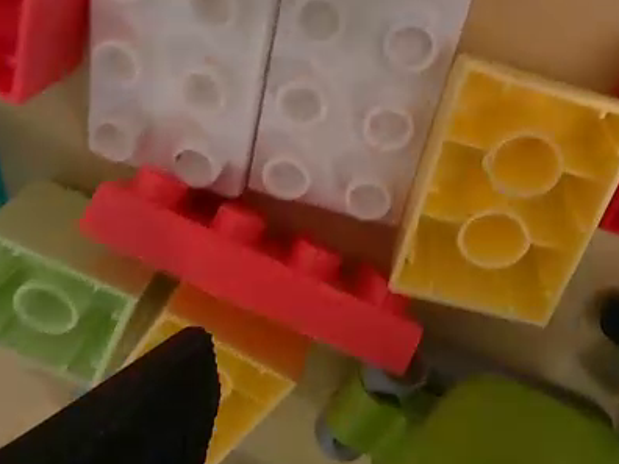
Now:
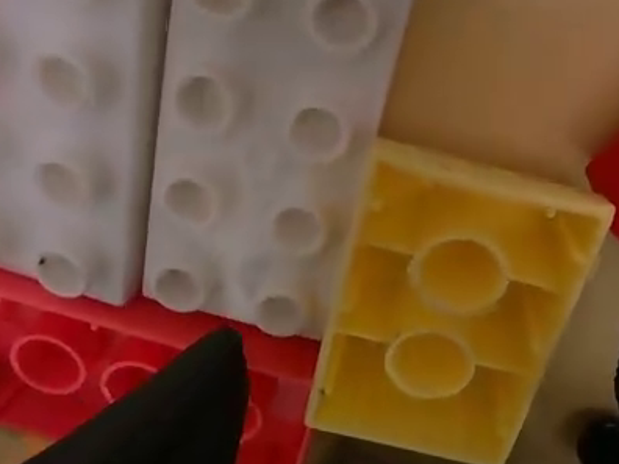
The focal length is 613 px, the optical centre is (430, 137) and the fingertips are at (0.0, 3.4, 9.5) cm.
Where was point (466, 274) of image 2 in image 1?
[527, 167]
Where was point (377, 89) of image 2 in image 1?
[460, 14]
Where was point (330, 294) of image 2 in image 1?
[419, 180]
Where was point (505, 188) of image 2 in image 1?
[567, 94]
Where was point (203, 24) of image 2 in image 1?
out of view
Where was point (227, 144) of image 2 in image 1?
[336, 57]
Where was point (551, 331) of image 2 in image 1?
[593, 214]
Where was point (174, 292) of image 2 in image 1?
[285, 182]
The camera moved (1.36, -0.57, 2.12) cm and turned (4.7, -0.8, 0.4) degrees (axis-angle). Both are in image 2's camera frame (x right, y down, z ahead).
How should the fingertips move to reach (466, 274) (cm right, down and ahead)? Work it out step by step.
In image 1: (527, 167)
Lens distortion: small
Corrected for the turn = (527, 167) rotated by (-4.7, 0.8, -0.4) degrees = (537, 217)
Parallax in x = 537 − 466 = 71 px
Pixels from centre = 537 − 430 = 107 px
Depth = (focal length × move right − pixels from centre × move ahead) / parallax = (613 × 1.36 − 107 × 2.12) / 71 = (833.68 − 226.84) / 71 = 606.84 / 71 = 8.5 cm
Right of the camera = (x − centre x) × depth / focal length = (466 − 430) × 8.5 / 613 = 0.5 cm
Down from the camera = (y − centre y) × depth / focal length = (274 − 137) × 8.5 / 613 = 1.9 cm
From the fingertips = (right, down, depth) − fingertips = (0.5, 1.9, 8.5) − (0.0, 3.4, 9.5) = (0.5, -1.5, -1.0) cm
Is that point where the fingertips would close? maybe
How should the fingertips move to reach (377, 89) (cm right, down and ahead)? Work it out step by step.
In image 1: (460, 14)
Lens distortion: small
Corrected for the turn = (460, 14) rotated by (-4.7, 0.8, -0.4) degrees = (467, 65)
Parallax in x = 467 − 377 = 90 px
Pixels from centre = 467 − 430 = 37 px
Depth = (focal length × move right − pixels from centre × move ahead) / parallax = (613 × 1.36 − 37 × 2.12) / 90 = (833.68 − 78.44) / 90 = 755.24 / 90 = 8.4 cm
Right of the camera = (x − centre x) × depth / focal length = (377 − 430) × 8.4 / 613 = -0.7 cm
Down from the camera = (y − centre y) × depth / focal length = (89 − 137) × 8.4 / 613 = -0.7 cm
From the fingertips = (right, down, depth) − fingertips = (-0.7, -0.7, 8.4) − (0.0, 3.4, 9.5) = (-0.7, -4.1, -1.1) cm
Is that point where the fingertips would close? no
